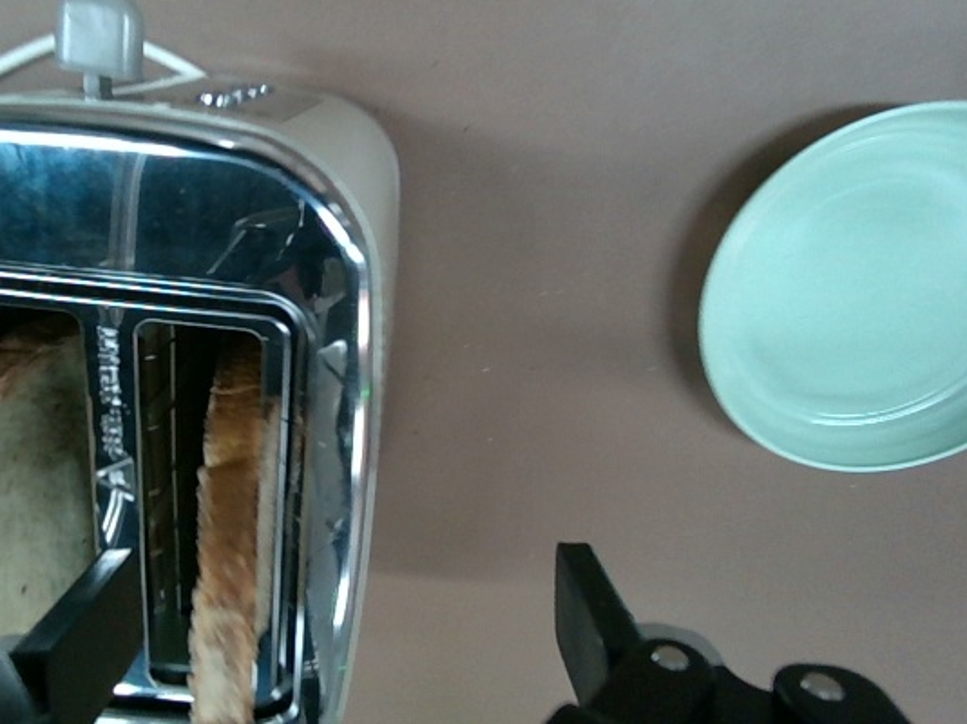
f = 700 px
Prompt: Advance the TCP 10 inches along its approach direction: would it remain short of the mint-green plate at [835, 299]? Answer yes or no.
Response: no

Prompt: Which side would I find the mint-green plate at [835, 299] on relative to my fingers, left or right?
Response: right

